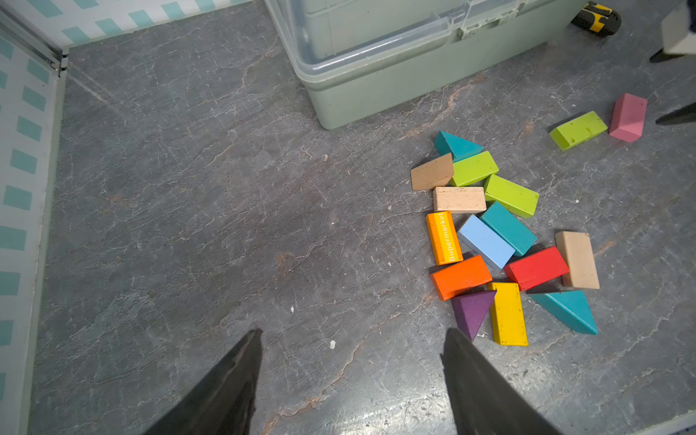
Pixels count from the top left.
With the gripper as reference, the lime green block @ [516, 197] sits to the right.
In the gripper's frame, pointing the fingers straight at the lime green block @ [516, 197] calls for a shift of 20.4 cm to the right and 3.3 cm down.
